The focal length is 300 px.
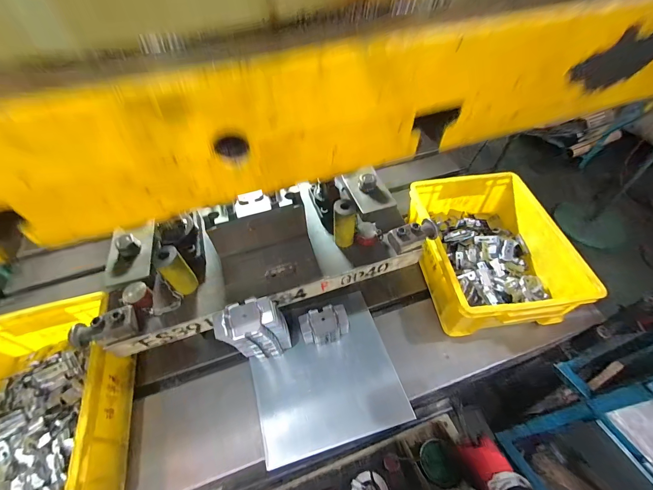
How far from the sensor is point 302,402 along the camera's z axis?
0.560 metres

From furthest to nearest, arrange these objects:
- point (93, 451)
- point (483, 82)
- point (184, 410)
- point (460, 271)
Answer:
point (460, 271), point (184, 410), point (93, 451), point (483, 82)

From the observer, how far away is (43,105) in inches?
5.57

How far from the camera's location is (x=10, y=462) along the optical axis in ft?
1.551

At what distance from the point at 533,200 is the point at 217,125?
72.6cm

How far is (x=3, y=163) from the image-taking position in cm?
15.2

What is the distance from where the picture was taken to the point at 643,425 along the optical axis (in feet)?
2.453

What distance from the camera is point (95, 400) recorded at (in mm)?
454

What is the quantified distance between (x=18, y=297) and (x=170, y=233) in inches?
19.59

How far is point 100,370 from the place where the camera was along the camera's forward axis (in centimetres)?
48.1

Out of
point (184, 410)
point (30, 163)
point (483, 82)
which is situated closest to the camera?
point (30, 163)

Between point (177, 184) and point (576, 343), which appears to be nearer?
point (177, 184)

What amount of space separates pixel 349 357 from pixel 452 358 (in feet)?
0.659

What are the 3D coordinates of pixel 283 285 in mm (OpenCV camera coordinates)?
(-80, 75, 556)

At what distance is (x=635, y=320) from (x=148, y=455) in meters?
1.051

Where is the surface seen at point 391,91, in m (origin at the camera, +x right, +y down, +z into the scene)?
(0.043, -0.100, 0.195)

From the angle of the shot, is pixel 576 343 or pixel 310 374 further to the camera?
pixel 576 343

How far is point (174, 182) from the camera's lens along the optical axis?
0.635 feet

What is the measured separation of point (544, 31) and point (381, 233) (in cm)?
43.1

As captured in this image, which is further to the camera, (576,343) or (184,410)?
(576,343)

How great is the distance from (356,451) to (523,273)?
0.533 m

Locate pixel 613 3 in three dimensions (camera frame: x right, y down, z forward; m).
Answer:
(0.196, -0.165, 0.204)

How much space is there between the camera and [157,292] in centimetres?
54.5
